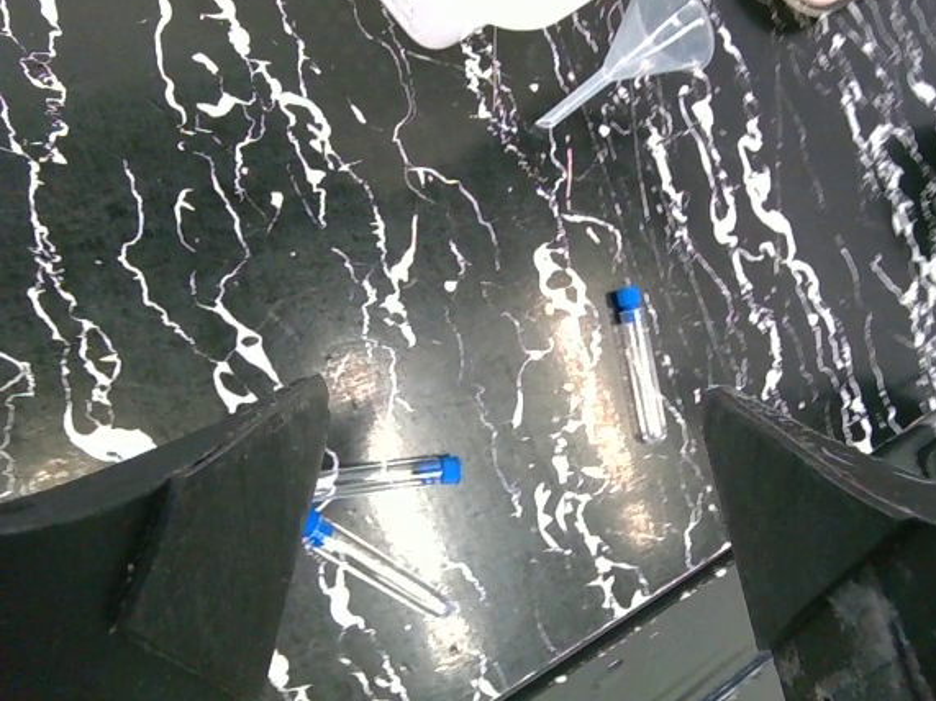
How far must the arm move sideways so the gripper is aligned with the funnel? -> right 0.077 m
Report the depth value at the funnel. -> 0.353 m
